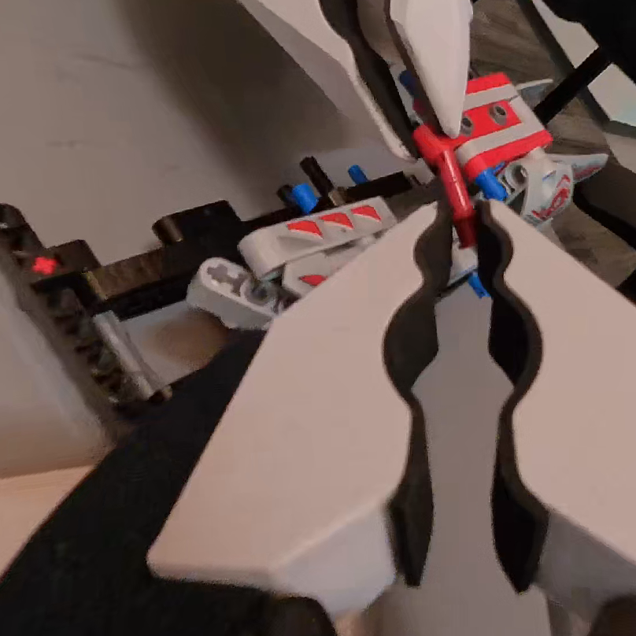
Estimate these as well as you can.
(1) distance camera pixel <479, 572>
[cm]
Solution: 20.0
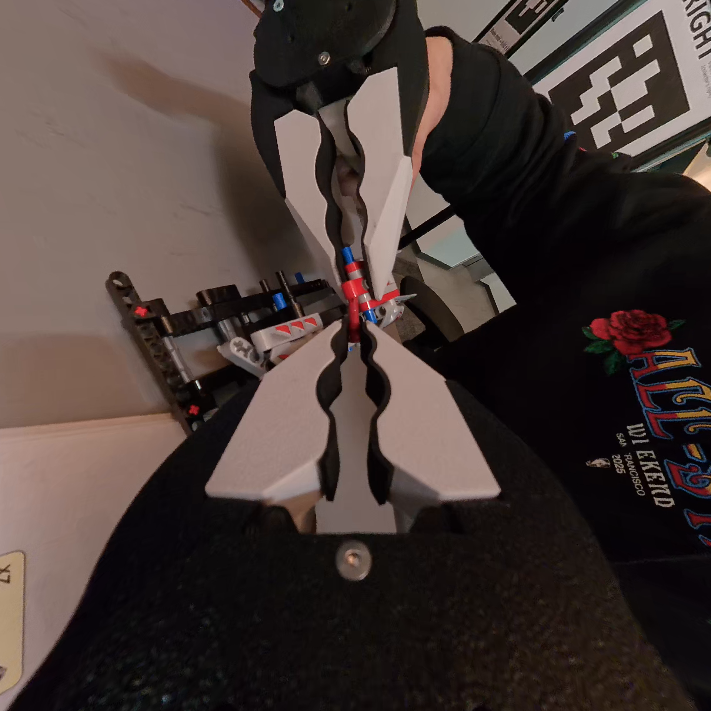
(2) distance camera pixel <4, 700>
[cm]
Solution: 8.9
